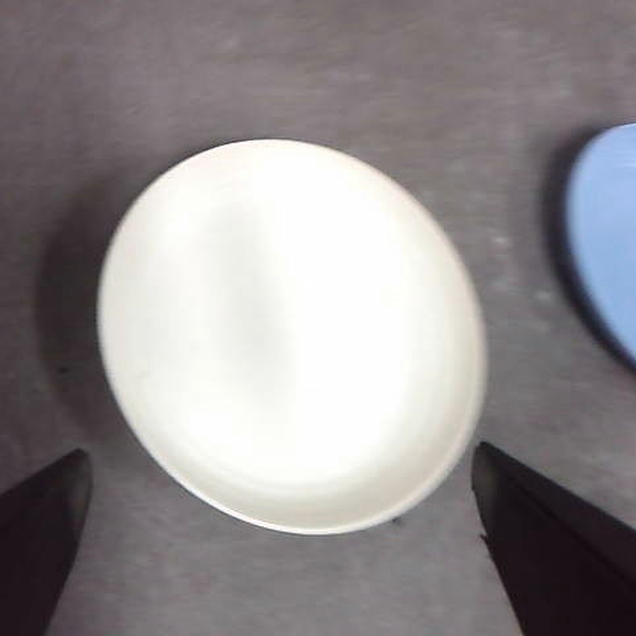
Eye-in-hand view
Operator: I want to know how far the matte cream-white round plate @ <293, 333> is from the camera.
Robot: 12.8 in
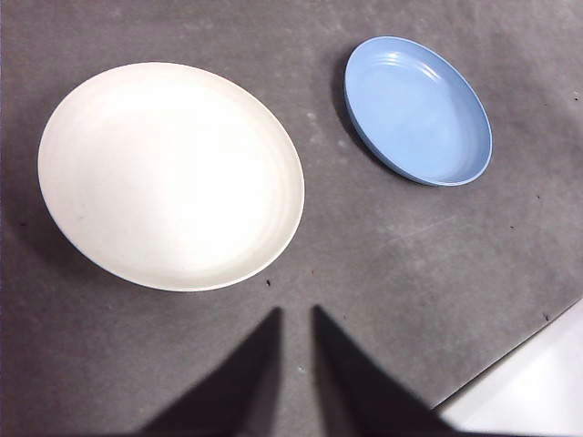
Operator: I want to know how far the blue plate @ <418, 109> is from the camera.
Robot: 19.7 in
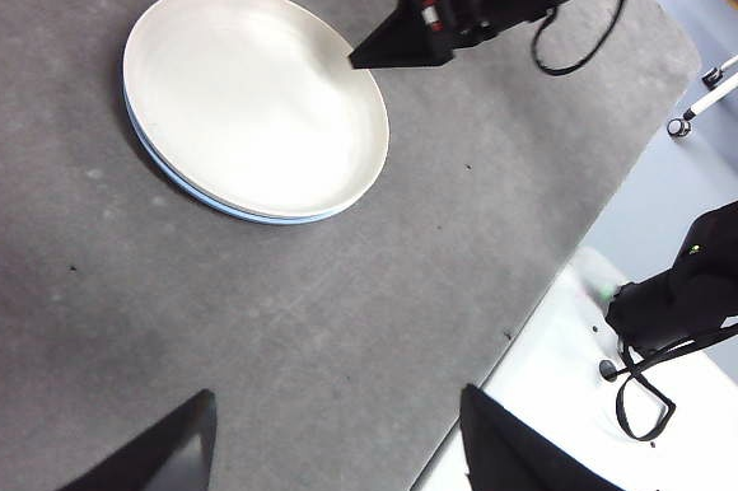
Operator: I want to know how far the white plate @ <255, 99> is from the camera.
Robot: 18.1 in
